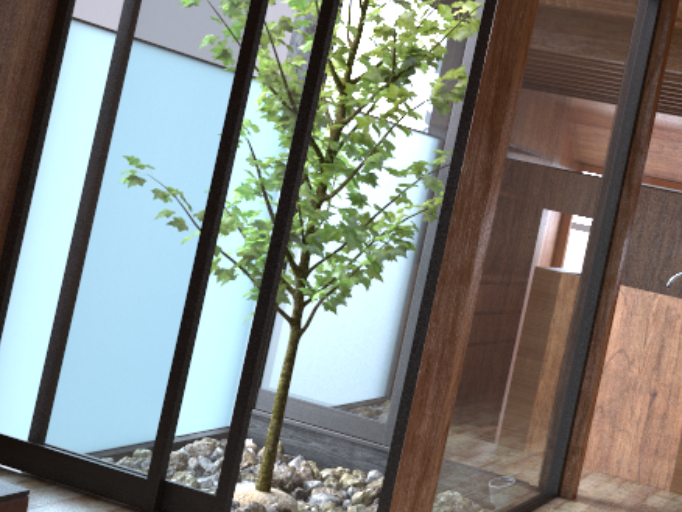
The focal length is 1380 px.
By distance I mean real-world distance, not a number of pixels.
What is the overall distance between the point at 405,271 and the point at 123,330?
82.6 inches

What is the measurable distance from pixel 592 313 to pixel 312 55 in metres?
2.20

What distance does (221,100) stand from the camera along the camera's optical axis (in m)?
4.51

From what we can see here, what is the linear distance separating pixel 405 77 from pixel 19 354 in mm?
1747

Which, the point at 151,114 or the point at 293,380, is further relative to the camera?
the point at 293,380

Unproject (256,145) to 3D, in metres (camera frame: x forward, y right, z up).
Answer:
(4.52, -0.27, 0.36)

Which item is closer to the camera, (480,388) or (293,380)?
(480,388)

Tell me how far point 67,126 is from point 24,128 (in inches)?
5.8

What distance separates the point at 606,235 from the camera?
602 cm

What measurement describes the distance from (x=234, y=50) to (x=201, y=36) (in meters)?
0.13

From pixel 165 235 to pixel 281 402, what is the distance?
1222mm

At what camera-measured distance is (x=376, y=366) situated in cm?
651

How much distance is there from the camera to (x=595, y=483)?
6603mm

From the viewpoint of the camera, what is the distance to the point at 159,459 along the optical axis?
4543 mm

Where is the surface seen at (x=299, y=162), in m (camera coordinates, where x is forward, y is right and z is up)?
(4.43, -0.13, 0.30)

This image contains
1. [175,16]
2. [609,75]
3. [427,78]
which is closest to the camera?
[175,16]

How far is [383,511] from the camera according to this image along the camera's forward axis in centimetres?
428

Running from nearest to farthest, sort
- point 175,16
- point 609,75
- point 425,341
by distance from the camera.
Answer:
1. point 425,341
2. point 175,16
3. point 609,75

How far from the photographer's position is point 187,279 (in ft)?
14.9

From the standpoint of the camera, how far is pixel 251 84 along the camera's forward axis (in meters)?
4.53

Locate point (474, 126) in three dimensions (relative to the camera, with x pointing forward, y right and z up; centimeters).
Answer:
(414, 40, 39)

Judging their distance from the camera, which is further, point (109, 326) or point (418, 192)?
point (418, 192)

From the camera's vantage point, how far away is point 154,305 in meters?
4.59
